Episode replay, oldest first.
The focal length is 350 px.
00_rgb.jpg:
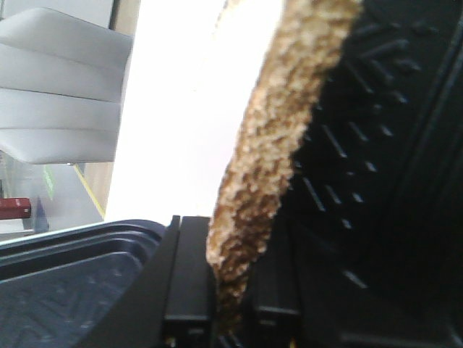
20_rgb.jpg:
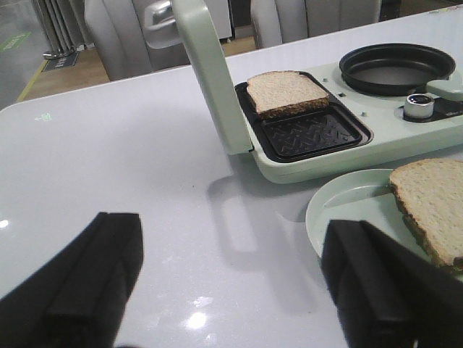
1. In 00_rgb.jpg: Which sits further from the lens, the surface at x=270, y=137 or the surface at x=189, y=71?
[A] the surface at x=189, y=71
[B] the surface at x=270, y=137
A
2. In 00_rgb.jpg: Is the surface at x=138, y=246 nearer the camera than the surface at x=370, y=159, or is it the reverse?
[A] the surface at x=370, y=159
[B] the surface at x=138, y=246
A
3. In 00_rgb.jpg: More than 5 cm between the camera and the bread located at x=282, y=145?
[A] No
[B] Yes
B
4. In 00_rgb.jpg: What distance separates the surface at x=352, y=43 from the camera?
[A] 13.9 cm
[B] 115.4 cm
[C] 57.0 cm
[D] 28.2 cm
A
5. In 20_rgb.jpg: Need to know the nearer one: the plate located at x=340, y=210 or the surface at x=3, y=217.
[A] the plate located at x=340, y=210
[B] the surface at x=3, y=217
A
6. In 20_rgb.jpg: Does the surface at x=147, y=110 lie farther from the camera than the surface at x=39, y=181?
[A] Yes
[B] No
A
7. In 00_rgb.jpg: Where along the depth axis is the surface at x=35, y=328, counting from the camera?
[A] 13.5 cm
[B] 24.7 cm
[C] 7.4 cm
A
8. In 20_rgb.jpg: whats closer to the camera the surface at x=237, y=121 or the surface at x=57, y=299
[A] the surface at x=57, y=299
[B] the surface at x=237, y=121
A
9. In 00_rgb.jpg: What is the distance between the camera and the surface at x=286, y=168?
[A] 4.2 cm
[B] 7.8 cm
B
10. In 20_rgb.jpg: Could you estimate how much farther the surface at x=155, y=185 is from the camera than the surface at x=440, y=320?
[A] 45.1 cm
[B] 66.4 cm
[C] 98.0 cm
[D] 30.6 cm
A
